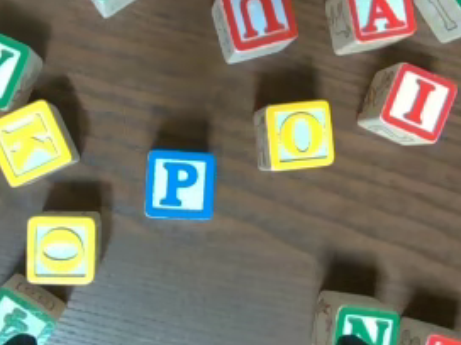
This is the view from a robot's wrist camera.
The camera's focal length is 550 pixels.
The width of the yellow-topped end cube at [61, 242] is 1.2 inches.
